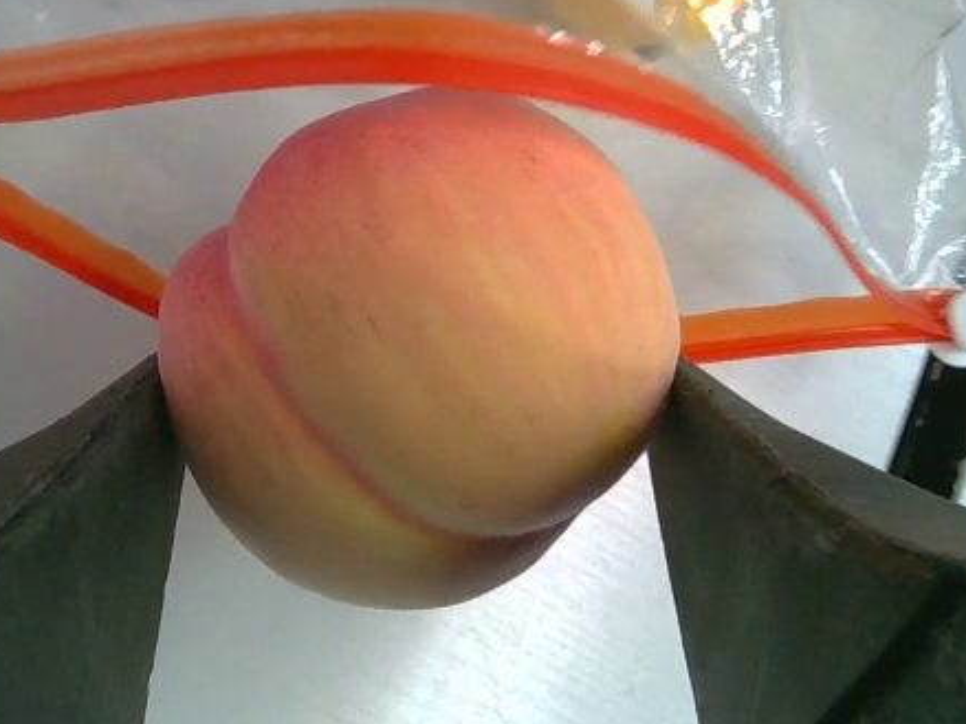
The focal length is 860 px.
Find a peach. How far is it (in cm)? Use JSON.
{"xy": [419, 346], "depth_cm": 10.4}
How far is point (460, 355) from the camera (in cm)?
10.3
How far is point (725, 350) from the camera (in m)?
0.199
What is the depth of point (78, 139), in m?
0.188
